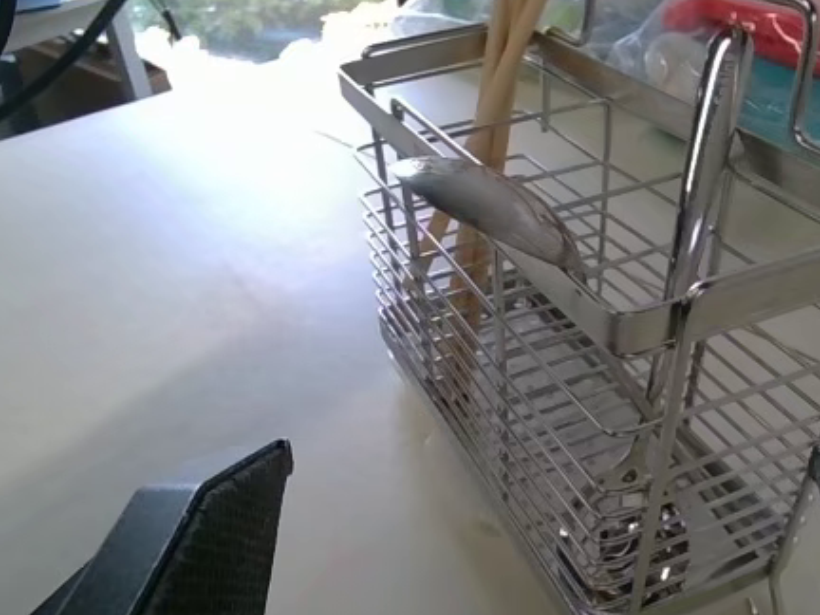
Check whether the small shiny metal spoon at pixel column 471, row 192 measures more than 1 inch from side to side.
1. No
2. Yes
1
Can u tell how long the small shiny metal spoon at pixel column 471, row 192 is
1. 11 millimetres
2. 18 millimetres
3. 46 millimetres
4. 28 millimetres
3
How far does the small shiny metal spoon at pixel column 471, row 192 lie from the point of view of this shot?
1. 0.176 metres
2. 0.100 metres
1
